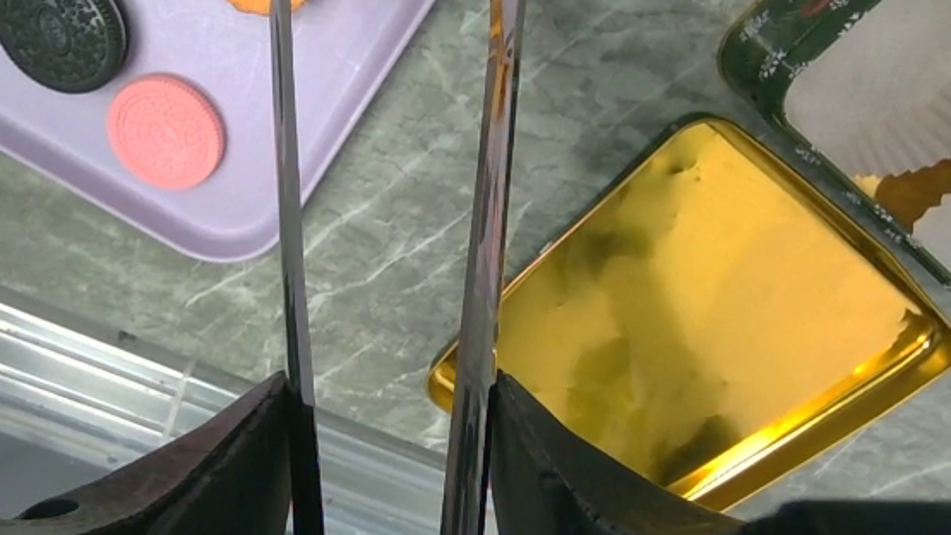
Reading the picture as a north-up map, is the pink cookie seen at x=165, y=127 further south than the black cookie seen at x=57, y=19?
yes
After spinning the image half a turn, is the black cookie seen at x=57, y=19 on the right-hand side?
yes
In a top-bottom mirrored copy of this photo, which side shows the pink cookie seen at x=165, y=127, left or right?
left
